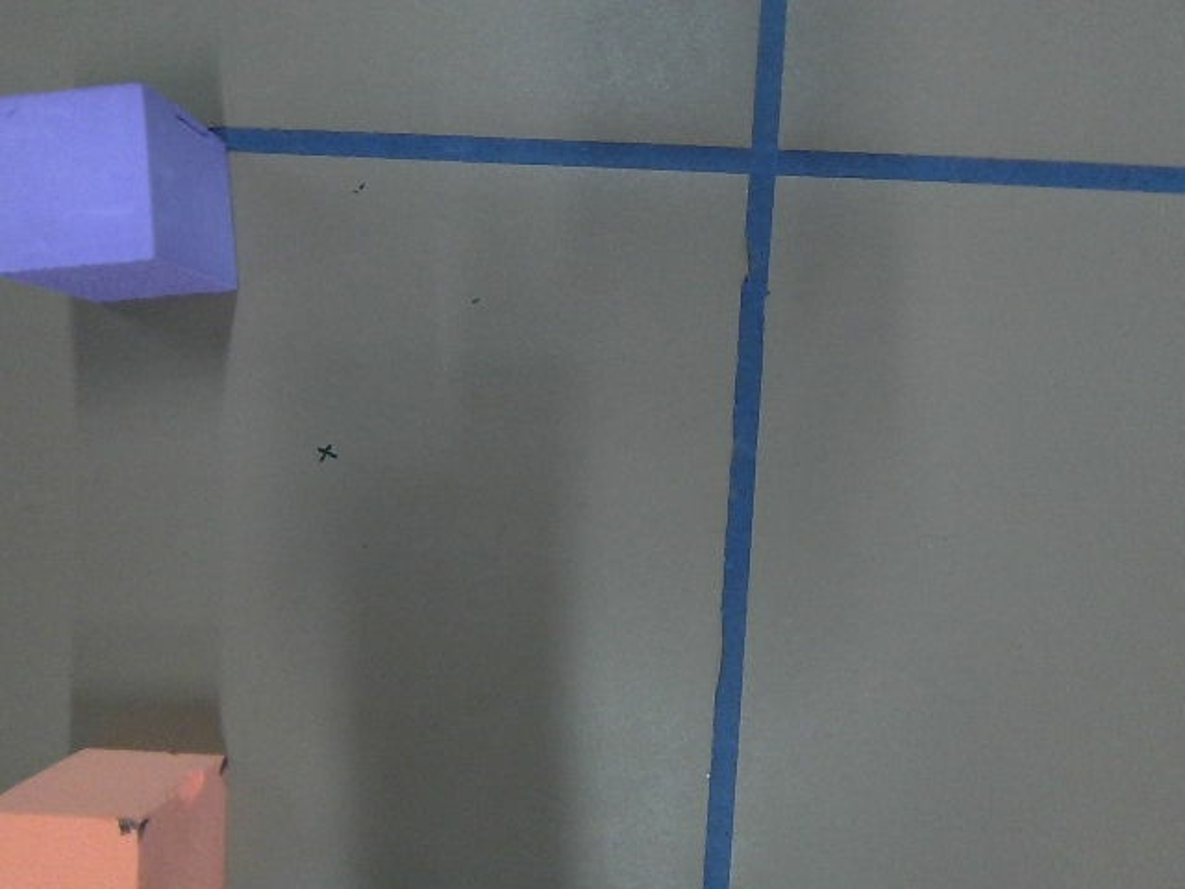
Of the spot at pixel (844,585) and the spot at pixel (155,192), the spot at pixel (155,192) is higher.
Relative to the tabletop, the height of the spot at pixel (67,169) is 59 millimetres.
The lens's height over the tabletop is 337 millimetres.
